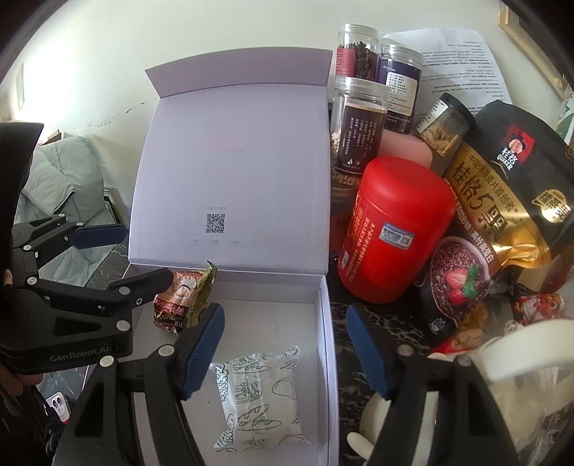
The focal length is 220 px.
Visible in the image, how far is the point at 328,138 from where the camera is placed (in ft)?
0.694

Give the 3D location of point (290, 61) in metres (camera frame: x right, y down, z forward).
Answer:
(0.006, -0.209, 0.181)

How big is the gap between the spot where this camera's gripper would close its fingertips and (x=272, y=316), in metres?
0.115

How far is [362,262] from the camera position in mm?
218

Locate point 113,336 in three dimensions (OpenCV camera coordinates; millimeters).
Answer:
(-79, 41, 73)

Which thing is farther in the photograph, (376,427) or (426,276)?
(426,276)

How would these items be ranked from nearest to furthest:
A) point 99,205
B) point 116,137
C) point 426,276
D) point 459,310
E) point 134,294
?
point 134,294 < point 459,310 < point 426,276 < point 116,137 < point 99,205

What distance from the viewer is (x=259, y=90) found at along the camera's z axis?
0.699 ft

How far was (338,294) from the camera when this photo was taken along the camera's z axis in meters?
0.264

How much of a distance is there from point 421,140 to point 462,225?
0.125 m

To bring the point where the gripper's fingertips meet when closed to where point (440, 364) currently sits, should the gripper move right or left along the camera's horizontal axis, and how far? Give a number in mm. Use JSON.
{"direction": "right", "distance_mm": 61}

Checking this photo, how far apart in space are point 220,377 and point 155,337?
0.361ft

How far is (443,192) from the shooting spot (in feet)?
0.516

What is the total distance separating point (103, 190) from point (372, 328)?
891 millimetres

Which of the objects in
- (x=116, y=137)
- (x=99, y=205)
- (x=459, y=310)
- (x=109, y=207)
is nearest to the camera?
(x=459, y=310)

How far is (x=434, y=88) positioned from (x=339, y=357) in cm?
38.2

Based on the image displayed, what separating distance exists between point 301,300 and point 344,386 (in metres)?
0.107

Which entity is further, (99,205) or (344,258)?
(99,205)

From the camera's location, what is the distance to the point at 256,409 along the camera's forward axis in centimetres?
12.7

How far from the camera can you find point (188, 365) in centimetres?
6.8

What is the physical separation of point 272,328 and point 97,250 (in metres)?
0.726

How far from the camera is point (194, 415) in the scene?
153 mm

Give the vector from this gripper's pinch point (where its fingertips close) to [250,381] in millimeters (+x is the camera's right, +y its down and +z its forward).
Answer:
(-27, 66, 17)

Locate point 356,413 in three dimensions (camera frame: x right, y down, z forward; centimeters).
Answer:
(7.0, 16.2, 16.3)

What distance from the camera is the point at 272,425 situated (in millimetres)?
120

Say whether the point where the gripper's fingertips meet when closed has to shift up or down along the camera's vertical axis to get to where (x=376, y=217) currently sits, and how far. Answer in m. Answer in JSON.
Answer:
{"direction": "up", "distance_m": 0.064}

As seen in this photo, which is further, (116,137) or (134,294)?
(116,137)
